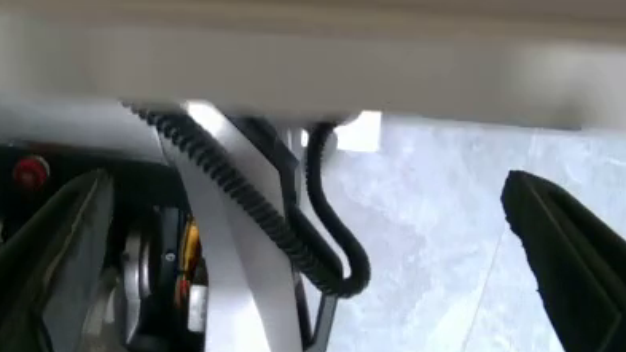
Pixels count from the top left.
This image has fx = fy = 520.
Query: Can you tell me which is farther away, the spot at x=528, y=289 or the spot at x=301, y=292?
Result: Comparing the spot at x=301, y=292 and the spot at x=528, y=289, the more distant object is the spot at x=528, y=289.
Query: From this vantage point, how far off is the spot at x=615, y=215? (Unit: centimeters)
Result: Measured from the camera, the spot at x=615, y=215 is 78.3 cm away.
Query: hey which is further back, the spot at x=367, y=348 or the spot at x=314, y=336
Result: Comparing the spot at x=367, y=348 with the spot at x=314, y=336, the object at greater depth is the spot at x=367, y=348.
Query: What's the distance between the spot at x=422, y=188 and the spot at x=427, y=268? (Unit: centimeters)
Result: The vector from the spot at x=422, y=188 to the spot at x=427, y=268 has a length of 14.6 cm.
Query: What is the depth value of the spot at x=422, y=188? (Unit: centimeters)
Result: From where the picture was taken, the spot at x=422, y=188 is about 74.0 cm away.
